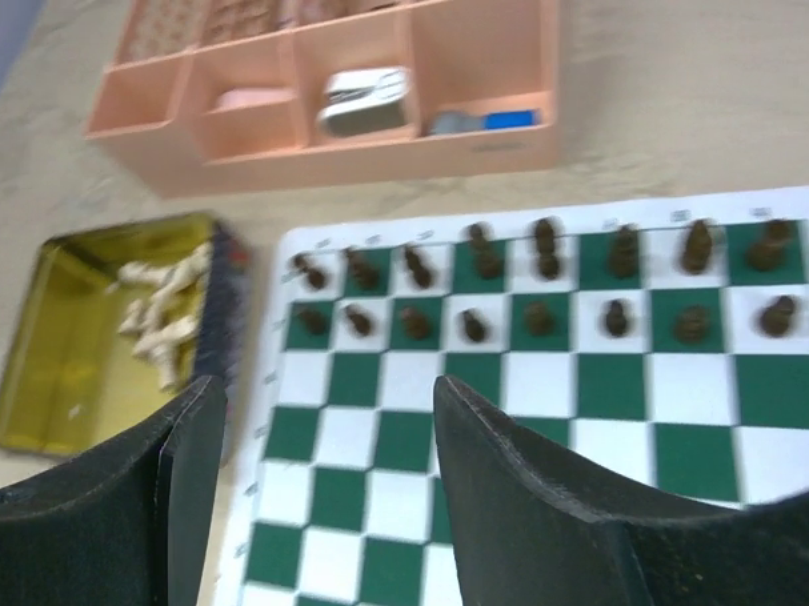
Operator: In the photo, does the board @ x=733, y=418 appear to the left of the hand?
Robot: no
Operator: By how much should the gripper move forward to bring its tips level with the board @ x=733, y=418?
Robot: approximately 2.3 inches
